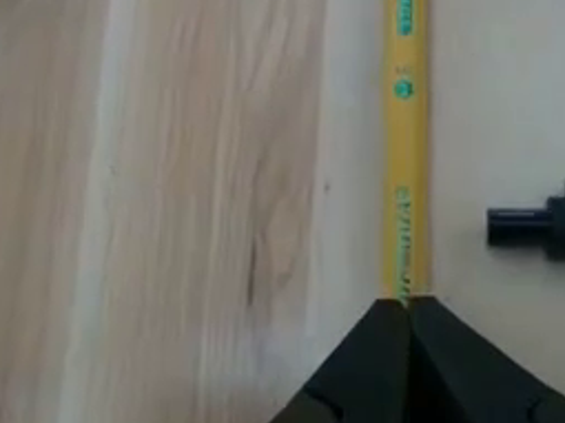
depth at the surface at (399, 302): 10.6 cm
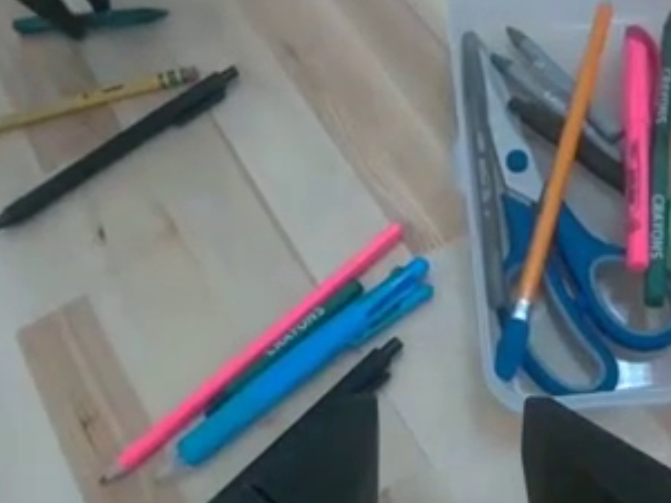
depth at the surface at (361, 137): 36.6 cm
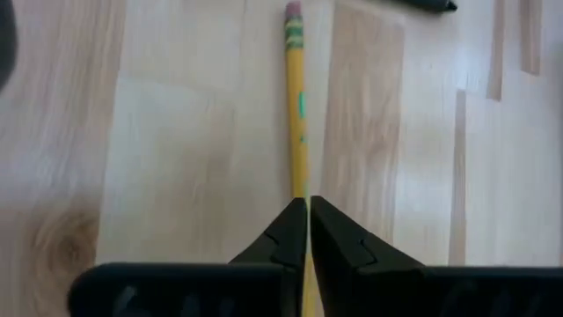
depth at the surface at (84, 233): 9.5 cm
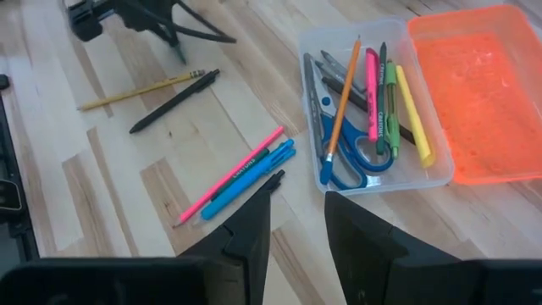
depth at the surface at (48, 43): 45.1 cm
